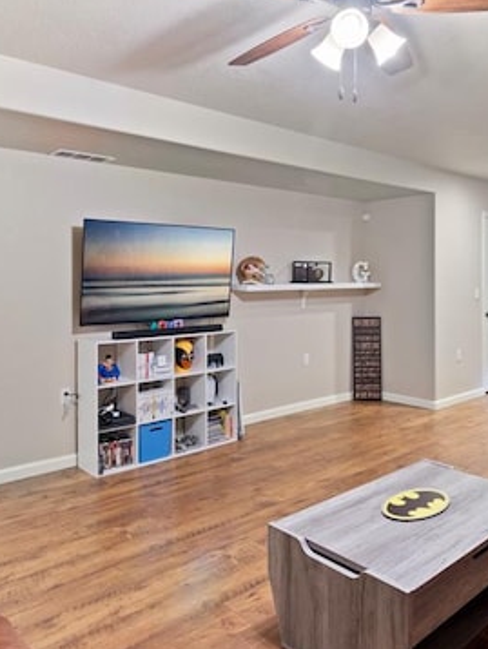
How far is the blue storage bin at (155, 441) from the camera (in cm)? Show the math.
Endpoints: (154, 421), (154, 461)
Real size ≈ 30.1 cm
Apparent size = 461 - 421 = 40 px
Focal length ≈ 550 px
Depth = focal length · real size / apparent size = 550 · 30.1 / 40 = 413.9 cm
